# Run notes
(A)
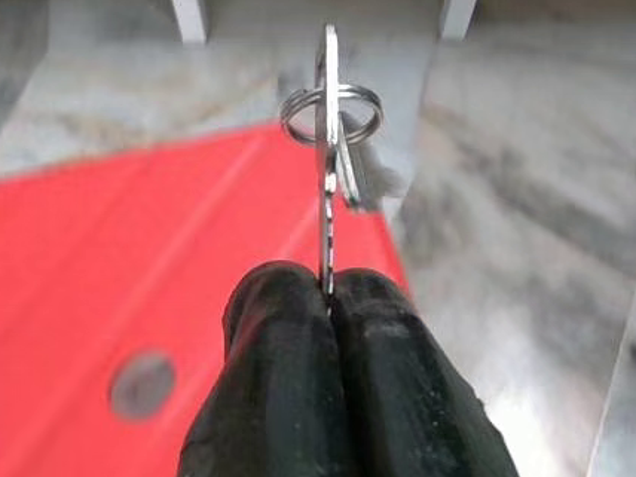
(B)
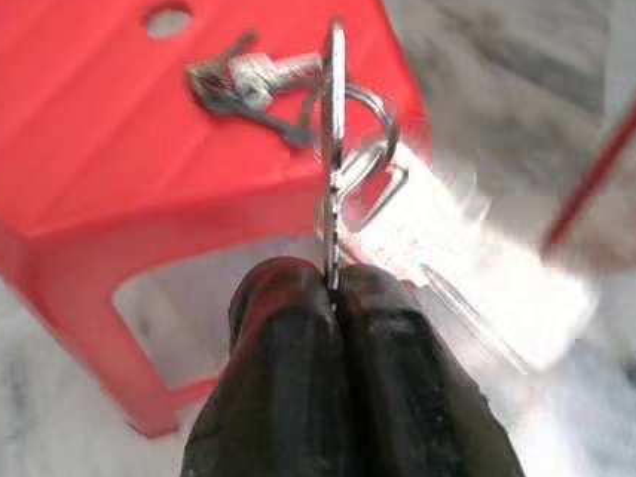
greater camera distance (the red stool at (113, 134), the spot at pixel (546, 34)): spot at pixel (546, 34)
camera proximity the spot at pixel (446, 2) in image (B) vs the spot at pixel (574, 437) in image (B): spot at pixel (574, 437) in image (B)
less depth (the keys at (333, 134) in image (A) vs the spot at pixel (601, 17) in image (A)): keys at (333, 134) in image (A)
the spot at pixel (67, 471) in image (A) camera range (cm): 23.2
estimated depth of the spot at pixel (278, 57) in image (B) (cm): 34.2
